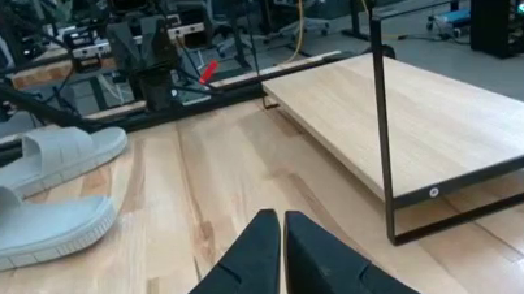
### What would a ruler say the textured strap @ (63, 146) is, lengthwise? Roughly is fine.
10 centimetres

